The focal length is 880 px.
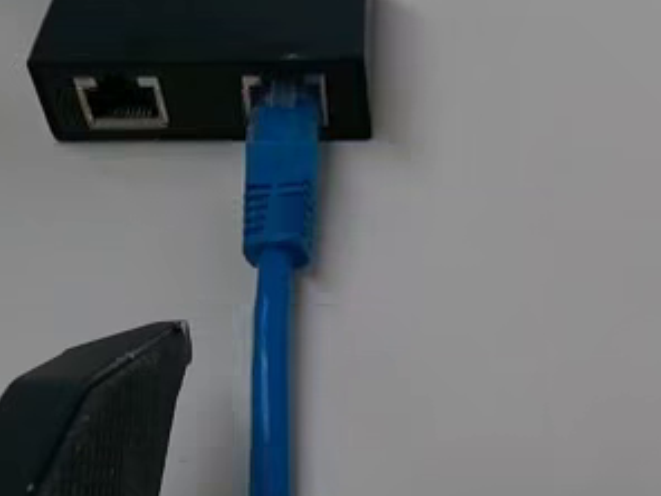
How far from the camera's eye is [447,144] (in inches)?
6.11

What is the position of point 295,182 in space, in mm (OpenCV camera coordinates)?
(-5, -10, 138)

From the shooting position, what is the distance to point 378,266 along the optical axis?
138 millimetres

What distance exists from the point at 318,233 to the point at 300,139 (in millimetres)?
15

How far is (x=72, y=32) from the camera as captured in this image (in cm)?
15.0

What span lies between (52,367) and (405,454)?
2.04 inches

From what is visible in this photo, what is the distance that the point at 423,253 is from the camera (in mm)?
139

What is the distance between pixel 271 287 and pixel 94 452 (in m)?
0.06

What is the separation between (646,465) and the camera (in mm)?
113

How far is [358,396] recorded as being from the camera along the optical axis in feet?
0.40

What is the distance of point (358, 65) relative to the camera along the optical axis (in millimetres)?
145

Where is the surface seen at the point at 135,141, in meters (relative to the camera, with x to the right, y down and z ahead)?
(-0.034, -0.019, 0.159)

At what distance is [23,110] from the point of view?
0.17m

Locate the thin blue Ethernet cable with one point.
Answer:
[282, 215]

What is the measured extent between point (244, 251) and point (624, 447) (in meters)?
0.06

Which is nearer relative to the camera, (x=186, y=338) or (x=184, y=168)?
(x=186, y=338)
